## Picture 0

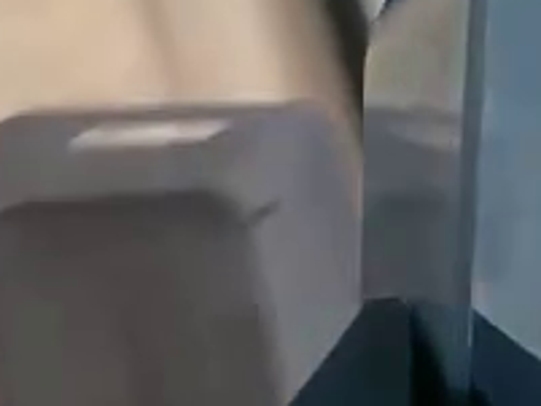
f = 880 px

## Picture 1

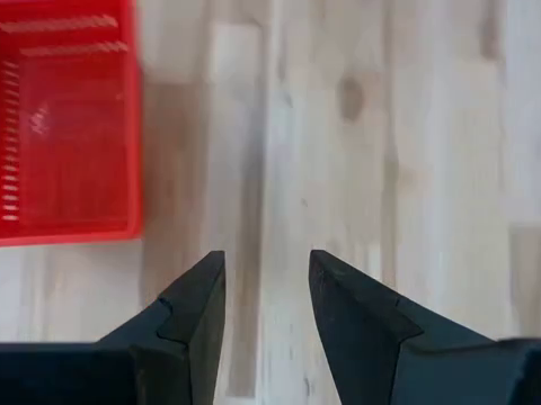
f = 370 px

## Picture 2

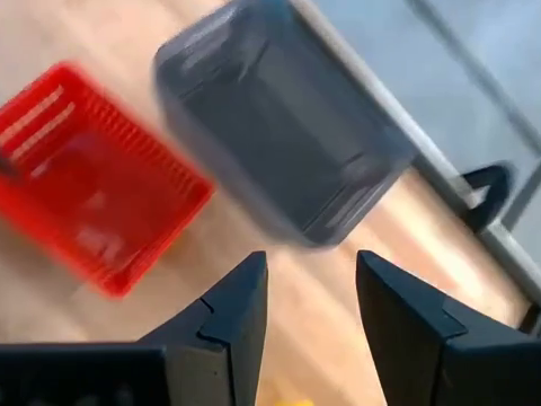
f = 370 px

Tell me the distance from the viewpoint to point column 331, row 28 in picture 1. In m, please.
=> 0.285 meters
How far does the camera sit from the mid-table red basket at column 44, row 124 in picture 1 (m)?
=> 0.257 meters
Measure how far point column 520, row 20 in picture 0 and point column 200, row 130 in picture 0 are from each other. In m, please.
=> 0.237 meters
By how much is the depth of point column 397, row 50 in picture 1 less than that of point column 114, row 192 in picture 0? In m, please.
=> 0.093 meters
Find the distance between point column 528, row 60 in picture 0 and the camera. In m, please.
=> 0.164 meters
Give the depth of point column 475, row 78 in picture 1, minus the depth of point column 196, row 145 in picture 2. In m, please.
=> -0.048 meters
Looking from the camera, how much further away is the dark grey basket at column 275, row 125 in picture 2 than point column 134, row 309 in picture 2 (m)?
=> 0.070 meters
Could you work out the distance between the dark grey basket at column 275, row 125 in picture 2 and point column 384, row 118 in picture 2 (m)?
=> 0.115 meters
